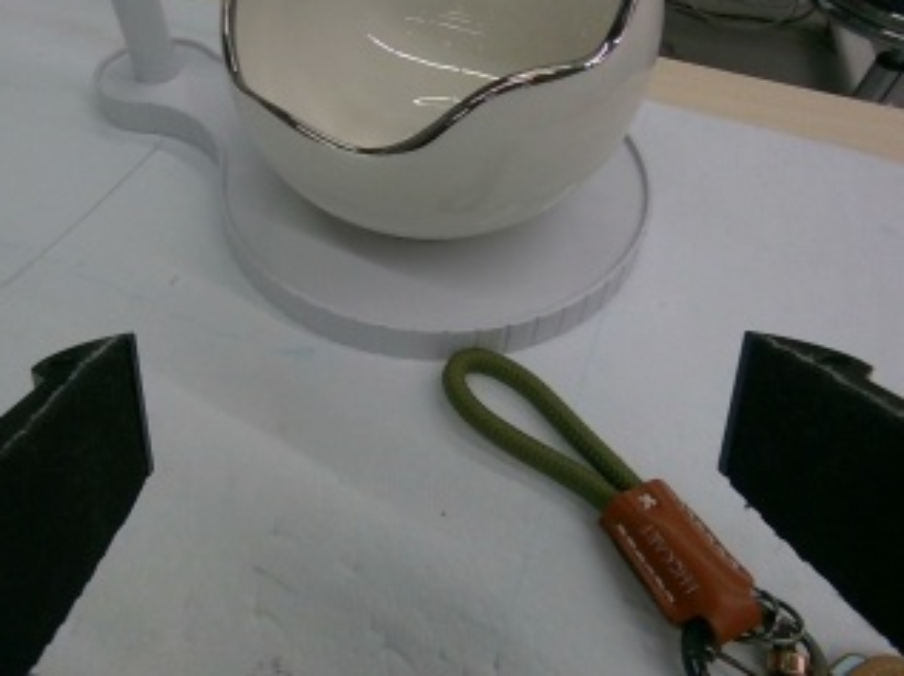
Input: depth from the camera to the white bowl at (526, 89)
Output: 14.6 centimetres
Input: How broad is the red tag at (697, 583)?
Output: 2.2 centimetres
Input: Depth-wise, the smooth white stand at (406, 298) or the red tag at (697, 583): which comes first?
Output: the red tag
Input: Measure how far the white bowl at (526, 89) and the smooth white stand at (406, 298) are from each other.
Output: 7.8 centimetres
